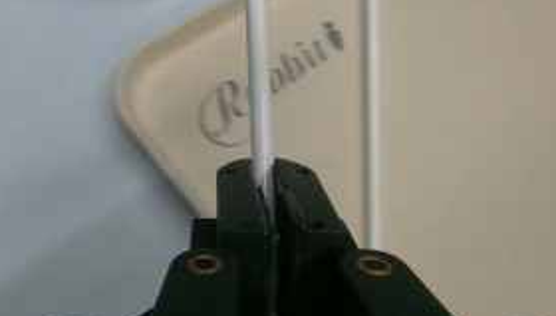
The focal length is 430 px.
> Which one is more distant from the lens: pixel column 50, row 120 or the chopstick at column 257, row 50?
Pixel column 50, row 120
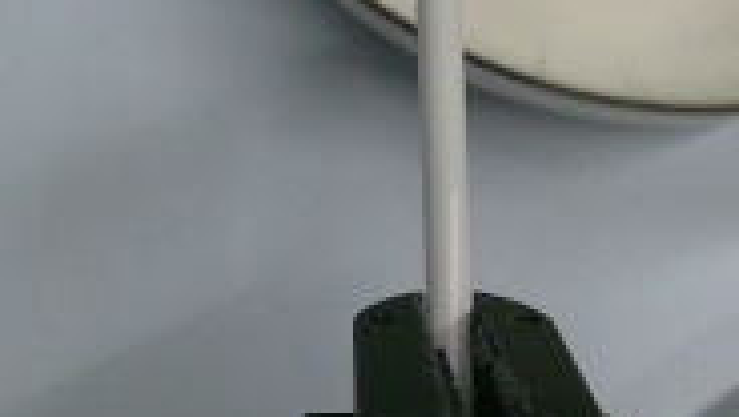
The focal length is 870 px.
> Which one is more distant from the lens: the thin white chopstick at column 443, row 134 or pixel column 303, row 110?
Pixel column 303, row 110
